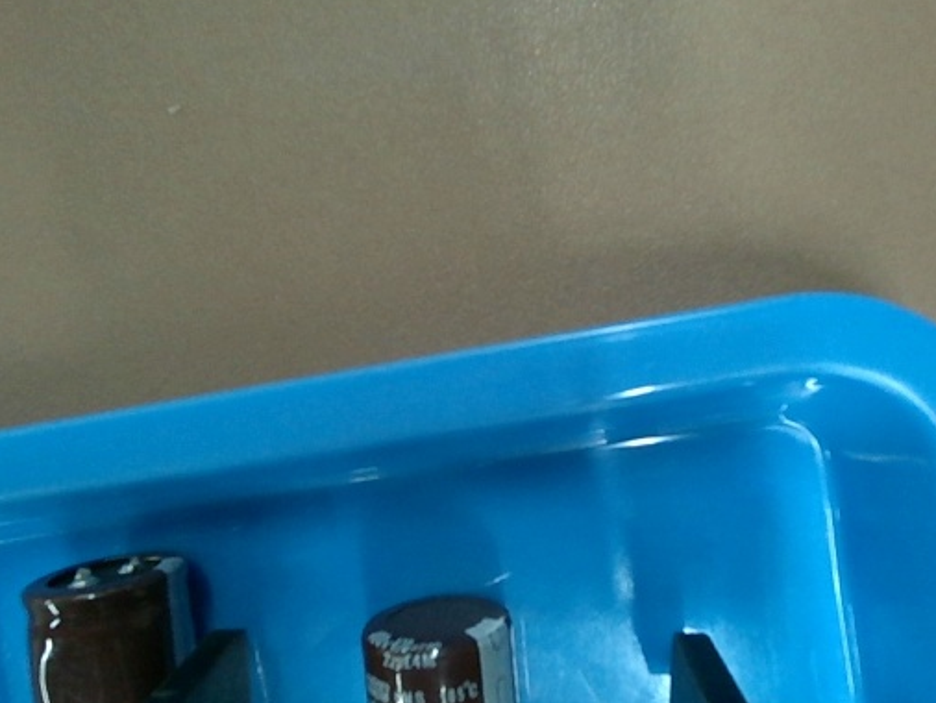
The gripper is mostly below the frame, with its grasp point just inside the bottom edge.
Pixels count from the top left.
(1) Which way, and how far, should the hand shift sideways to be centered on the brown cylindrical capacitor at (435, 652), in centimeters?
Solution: left: 0.2 cm
